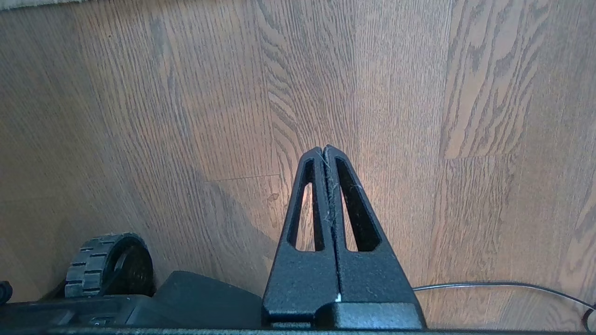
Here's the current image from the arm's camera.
Does point (539, 228) lie farther from the camera than point (180, 72)? Return a boolean.
True

How far does point (193, 206) lie from the point of view of this shot?
505 mm

How far does point (64, 137) lie from the point of view of this shot?
457 mm

Point (200, 213) vs point (382, 50): how much deeper into the scene is the first?
111 mm

Find the real distance, not the image one, between point (193, 206) and point (64, 137).
221 mm

How far away does point (14, 51) sit from the point where this was shot?
408 mm

